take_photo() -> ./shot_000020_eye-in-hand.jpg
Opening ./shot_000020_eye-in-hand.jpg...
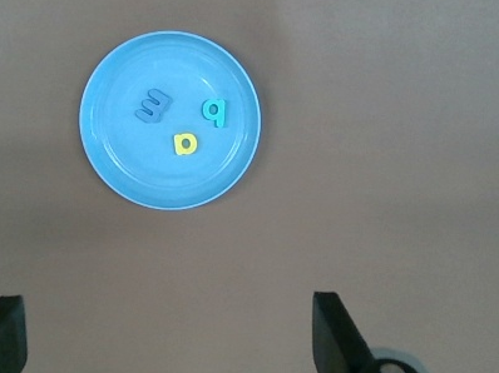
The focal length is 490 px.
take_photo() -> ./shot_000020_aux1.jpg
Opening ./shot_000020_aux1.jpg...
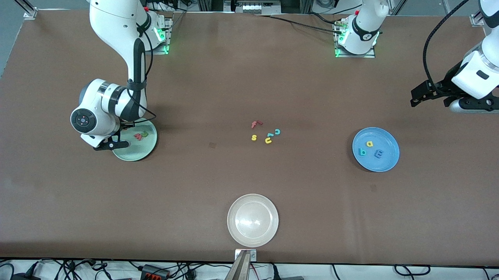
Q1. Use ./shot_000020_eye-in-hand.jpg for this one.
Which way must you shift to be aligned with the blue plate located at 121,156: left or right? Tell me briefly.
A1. The blue plate located at 121,156 lies to the gripper's left.

